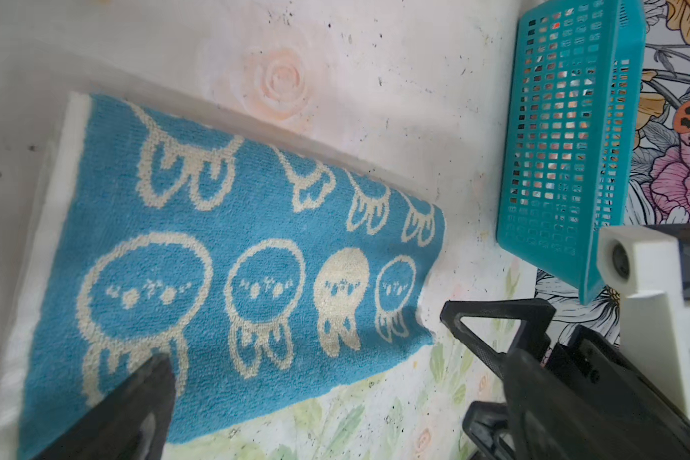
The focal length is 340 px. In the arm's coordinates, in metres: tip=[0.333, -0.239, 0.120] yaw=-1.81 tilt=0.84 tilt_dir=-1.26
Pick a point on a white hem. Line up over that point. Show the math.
White hem: pixel (32, 288)
Where the gripper would land: (205, 287)
Gap right in the image ≈ -0.060 m
Gap up in the image ≈ 0.017 m
Image right, in the arm's axes = (cos(yaw), sin(yaw)) = (cos(-1.81), sin(-1.81)) = (-0.237, -0.972)
Image up, in the arm's axes = (-sin(yaw), cos(yaw)) = (0.972, -0.237)
Move = gap right × image right + gap up × image up = -0.060 × (-0.237, -0.972) + 0.017 × (0.972, -0.237) = (0.031, 0.054) m
Goal = tip + move = (0.333, -0.239) + (0.031, 0.054) = (0.364, -0.185) m
Distance to move = √(0.031² + 0.054²) = 0.062 m
Already lined up (within 0.02 m)? 0.062 ≥ 0.02, so no
